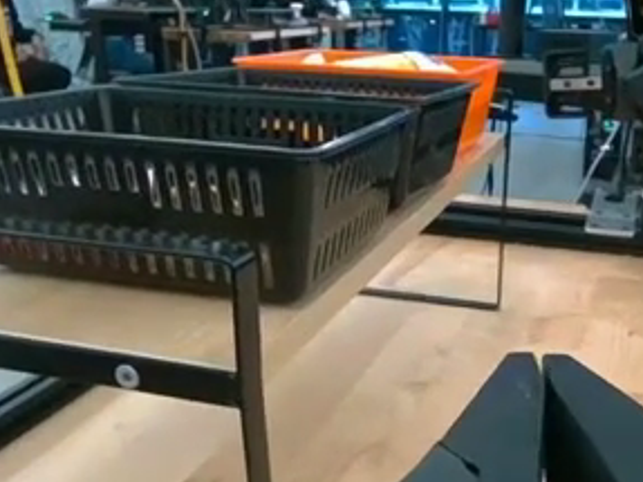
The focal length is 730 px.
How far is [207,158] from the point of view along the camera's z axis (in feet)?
0.728

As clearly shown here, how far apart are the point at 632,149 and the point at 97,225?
58.8 cm

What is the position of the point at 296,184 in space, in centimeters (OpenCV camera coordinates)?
(-0.6, -1.6, 21.8)

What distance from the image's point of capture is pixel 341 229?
257 mm

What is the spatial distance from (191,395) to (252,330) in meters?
0.026

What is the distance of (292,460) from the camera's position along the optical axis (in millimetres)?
414

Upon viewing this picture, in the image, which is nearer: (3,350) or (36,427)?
(3,350)

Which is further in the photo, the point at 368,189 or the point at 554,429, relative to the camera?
the point at 368,189

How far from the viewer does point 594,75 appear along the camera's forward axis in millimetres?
573

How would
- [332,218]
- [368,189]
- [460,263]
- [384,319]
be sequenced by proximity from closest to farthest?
[332,218] < [368,189] < [384,319] < [460,263]

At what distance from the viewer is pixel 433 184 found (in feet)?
1.295

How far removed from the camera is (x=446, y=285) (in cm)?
65.0

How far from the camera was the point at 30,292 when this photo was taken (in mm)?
261

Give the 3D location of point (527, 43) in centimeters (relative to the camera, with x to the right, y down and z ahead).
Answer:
(36.0, -34.6, 122.9)

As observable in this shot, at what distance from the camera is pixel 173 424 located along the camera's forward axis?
45.9 centimetres

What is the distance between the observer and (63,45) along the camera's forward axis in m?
4.297

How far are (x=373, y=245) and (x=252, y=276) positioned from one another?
10.8 cm

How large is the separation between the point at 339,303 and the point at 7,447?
27.3cm

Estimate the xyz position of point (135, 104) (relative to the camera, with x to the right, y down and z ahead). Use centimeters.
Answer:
(-8.1, -6.2, 35.2)

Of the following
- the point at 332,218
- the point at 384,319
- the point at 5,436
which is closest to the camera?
the point at 332,218

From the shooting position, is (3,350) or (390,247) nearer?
(3,350)

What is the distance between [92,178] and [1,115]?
0.089 meters
